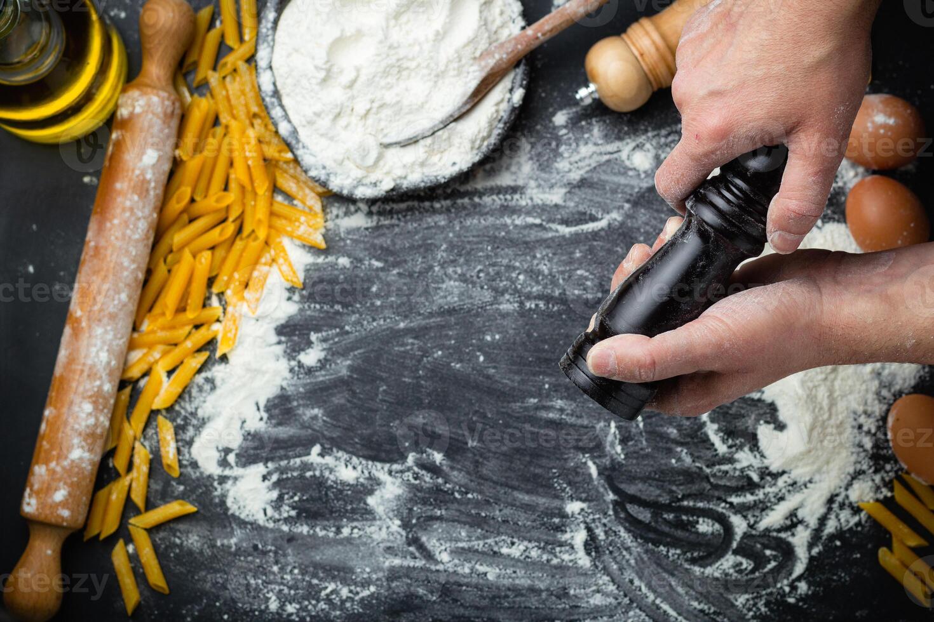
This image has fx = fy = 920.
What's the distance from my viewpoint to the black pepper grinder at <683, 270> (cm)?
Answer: ~43.6 centimetres
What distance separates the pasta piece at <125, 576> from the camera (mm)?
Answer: ~602 millimetres
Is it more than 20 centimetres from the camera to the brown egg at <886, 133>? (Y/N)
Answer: Y
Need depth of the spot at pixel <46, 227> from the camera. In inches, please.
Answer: ~24.5 inches
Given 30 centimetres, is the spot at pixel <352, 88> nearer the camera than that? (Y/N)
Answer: N
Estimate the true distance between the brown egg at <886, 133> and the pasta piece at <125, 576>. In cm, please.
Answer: ~56.7 centimetres
